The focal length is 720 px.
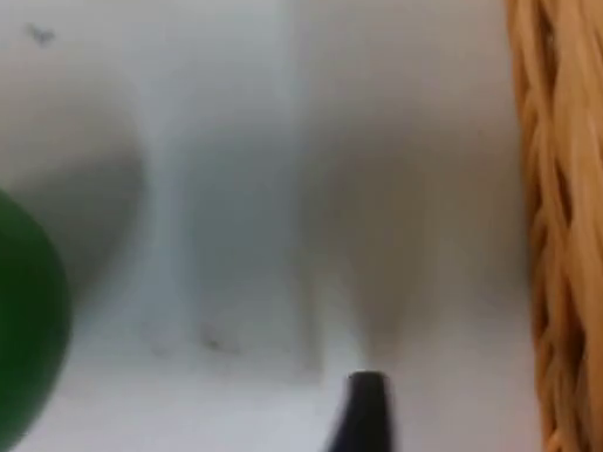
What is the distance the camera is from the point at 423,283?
0.479ft

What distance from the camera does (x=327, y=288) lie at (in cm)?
14.1

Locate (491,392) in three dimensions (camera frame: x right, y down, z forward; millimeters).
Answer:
(41, 36, 155)

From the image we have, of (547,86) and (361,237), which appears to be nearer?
(547,86)

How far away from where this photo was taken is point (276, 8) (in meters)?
0.130

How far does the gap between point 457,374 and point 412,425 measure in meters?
0.014

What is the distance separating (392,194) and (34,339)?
0.238ft

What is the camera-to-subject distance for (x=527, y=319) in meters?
0.151

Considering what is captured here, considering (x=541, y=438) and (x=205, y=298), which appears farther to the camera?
(x=541, y=438)

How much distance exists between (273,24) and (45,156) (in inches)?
1.81

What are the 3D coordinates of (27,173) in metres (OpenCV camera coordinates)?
(-0.046, -0.009, 0.123)

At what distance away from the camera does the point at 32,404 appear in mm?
98

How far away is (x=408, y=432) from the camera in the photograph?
15.3 centimetres

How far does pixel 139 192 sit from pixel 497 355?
8.2cm

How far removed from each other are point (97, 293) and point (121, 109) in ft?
0.108

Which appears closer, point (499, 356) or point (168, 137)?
point (168, 137)

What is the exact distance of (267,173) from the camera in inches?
5.31

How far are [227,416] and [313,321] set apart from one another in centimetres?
2.5

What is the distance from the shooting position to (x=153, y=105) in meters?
0.128

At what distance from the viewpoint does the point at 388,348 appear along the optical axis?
14.7 cm

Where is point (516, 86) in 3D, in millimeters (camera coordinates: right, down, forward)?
(41, -27, 136)
